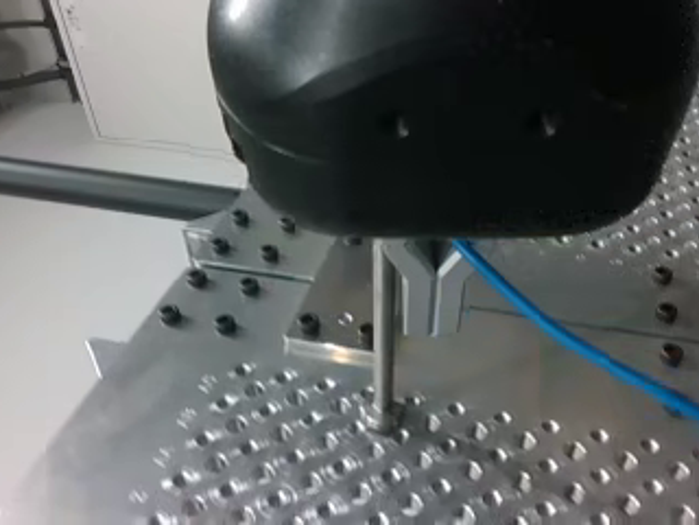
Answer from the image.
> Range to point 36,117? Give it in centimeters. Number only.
210.6
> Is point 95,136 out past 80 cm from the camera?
yes
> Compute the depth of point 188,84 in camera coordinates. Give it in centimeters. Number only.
173.2
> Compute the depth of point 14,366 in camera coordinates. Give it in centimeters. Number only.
131.3
